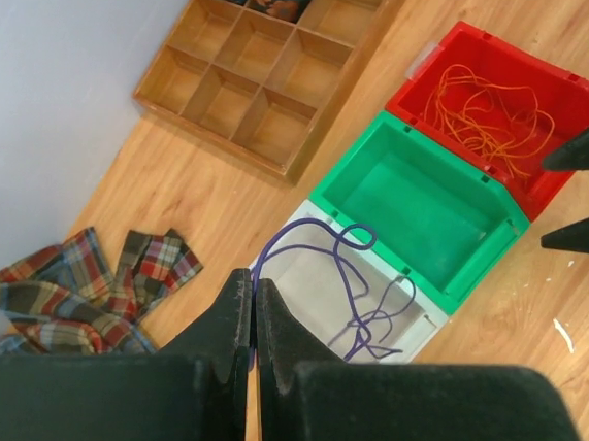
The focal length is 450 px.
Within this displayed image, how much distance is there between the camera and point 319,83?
0.581 meters

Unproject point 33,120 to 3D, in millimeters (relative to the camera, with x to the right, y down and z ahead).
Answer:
(-313, -121, 508)

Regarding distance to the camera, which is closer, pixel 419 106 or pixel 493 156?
pixel 493 156

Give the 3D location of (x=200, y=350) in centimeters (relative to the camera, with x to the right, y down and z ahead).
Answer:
(-1.8, 2.4, 8.1)

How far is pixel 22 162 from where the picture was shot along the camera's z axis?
1.711 ft

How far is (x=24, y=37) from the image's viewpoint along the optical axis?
1.488 feet

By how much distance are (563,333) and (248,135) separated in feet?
1.343

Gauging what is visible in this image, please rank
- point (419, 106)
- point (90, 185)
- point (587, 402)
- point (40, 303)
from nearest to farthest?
point (587, 402), point (419, 106), point (40, 303), point (90, 185)

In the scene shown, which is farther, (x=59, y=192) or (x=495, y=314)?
(x=59, y=192)

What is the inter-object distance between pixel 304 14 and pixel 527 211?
0.345 metres

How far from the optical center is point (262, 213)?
1.850 ft

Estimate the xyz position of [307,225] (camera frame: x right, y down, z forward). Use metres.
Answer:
(0.013, 0.005, 0.479)

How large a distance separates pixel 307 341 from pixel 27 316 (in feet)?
2.039

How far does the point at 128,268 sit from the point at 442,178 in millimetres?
399

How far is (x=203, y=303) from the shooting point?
55.5 centimetres

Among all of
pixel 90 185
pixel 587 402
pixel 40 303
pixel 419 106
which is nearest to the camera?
pixel 587 402

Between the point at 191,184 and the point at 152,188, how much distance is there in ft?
0.203

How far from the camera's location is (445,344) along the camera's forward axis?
477 mm

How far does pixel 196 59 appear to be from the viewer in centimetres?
59.5

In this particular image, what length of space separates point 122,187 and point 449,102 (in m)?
0.446

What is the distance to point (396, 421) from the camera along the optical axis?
0.106ft

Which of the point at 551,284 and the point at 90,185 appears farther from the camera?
the point at 90,185

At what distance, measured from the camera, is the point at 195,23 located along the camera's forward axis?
62.6cm
